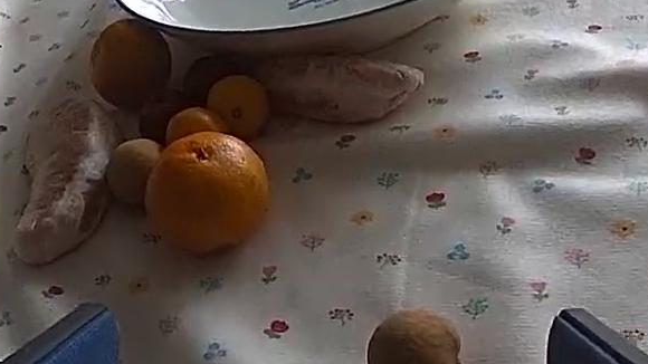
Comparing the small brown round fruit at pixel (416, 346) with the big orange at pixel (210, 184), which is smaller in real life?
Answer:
The small brown round fruit
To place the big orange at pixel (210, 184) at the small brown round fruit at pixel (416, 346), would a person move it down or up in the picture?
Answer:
Down
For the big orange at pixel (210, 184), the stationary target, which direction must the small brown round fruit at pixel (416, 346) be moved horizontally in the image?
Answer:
Left
